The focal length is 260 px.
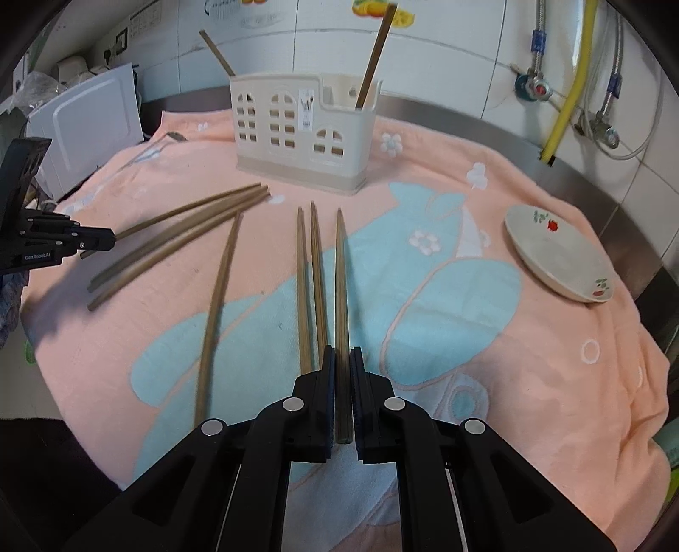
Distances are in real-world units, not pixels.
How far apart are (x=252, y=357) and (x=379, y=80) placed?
0.31 meters

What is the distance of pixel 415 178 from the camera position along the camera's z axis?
0.36m

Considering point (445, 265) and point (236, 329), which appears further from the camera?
point (445, 265)

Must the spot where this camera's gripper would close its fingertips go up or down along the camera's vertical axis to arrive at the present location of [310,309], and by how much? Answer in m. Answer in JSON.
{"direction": "up", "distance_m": 0.021}

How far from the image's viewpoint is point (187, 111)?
1.410ft

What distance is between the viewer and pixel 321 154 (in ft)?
0.90

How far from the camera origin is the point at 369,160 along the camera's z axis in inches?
14.85

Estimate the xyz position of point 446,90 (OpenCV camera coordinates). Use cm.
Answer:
(16.5, -30.5, 29.0)

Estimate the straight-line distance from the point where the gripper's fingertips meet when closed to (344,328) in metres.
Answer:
0.03

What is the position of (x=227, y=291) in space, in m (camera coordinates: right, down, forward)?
(-0.089, 0.002, 0.195)

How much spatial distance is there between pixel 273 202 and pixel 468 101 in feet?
1.09

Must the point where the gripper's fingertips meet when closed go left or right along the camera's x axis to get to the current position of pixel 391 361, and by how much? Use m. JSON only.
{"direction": "right", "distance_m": 0.034}

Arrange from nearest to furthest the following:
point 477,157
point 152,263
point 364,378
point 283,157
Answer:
point 364,378 → point 152,263 → point 283,157 → point 477,157

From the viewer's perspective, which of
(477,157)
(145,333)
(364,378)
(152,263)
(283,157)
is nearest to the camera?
(364,378)

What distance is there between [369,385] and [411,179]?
340 mm

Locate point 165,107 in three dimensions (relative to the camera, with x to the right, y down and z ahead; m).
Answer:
(-0.445, -0.464, 0.435)

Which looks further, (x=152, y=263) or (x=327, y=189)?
(x=327, y=189)

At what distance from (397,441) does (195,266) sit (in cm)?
21.4

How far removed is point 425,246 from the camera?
0.25 m

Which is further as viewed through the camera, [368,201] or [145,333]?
[368,201]

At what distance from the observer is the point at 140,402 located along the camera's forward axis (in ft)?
0.42

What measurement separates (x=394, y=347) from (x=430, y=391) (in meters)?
0.04

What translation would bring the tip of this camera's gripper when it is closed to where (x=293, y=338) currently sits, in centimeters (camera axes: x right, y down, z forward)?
(-3.2, -0.2, 4.6)

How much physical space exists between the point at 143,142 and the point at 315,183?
1.878 ft

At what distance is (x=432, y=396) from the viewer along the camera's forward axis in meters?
0.15

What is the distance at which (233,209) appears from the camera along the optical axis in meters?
0.27

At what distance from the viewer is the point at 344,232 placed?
9.96 inches
